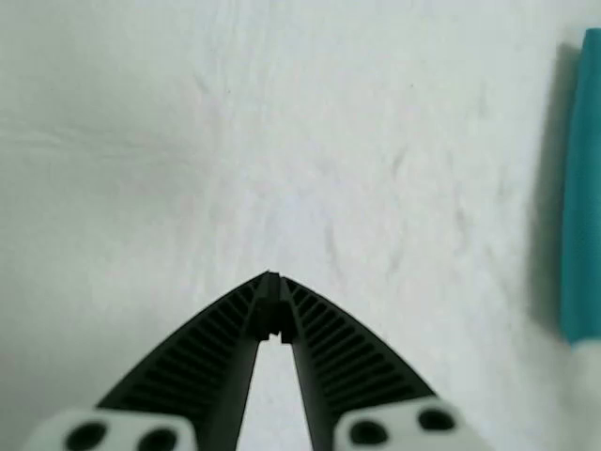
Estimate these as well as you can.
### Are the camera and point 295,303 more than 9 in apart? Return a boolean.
False

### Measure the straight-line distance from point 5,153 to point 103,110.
Just about 5.1 cm.

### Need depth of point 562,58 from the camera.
Maybe 18.4 cm.

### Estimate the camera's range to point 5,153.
19.7 cm or so.

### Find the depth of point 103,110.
The depth is 19.4 cm.

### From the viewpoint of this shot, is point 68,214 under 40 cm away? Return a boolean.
True

